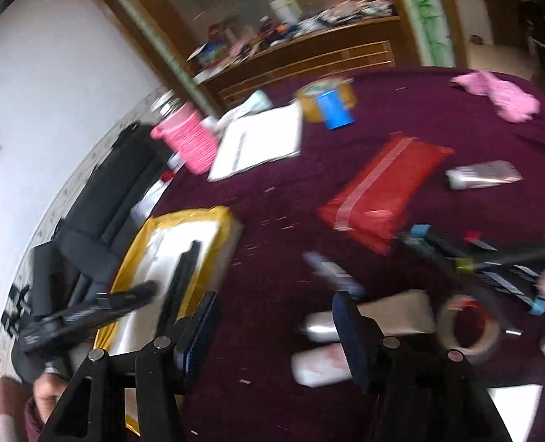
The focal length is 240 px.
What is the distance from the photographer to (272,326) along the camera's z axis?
0.667 ft

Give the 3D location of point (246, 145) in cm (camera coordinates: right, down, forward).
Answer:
(-4.8, -14.5, 43.3)

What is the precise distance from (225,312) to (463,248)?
241 millimetres

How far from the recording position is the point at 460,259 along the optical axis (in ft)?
0.46

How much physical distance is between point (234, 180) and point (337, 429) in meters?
0.37

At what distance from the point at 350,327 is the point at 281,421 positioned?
0.443ft

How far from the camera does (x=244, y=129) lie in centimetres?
47.4

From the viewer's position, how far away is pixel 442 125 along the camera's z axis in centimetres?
25.8

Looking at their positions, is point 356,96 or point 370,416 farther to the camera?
point 356,96

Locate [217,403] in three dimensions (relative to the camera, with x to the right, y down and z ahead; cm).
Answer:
(-5.4, 17.3, 17.2)

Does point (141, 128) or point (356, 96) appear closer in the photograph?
point (356, 96)

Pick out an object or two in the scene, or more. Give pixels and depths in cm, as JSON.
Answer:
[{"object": "red pouch", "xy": [384, 184], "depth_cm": 21.6}, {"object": "bench", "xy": [273, 238], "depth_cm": 27.2}]

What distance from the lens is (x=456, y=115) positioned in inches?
10.08

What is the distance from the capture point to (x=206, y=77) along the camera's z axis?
3.855 ft

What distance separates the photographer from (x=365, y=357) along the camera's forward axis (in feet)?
0.21

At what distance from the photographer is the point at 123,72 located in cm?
123.1

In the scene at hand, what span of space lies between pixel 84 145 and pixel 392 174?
163.0 cm
